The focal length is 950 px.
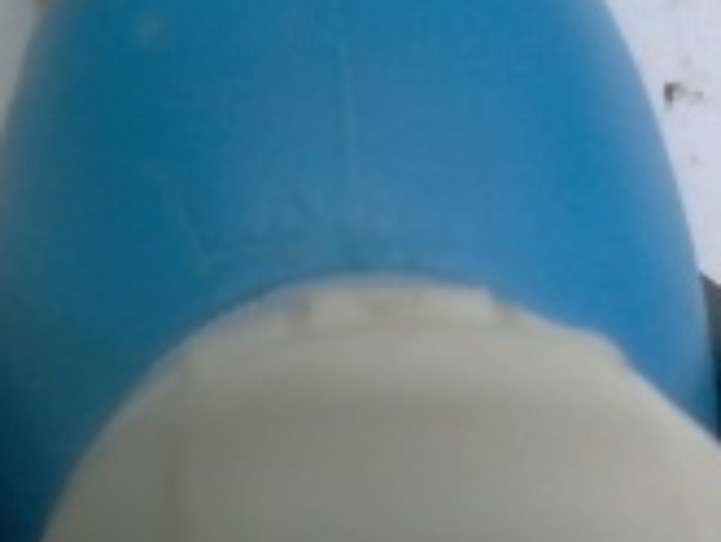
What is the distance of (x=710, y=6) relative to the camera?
1.146ft

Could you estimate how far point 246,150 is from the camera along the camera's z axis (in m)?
0.082

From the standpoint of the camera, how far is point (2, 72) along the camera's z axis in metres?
0.336

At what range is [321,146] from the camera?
0.082 metres

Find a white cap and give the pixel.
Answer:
(417, 539)
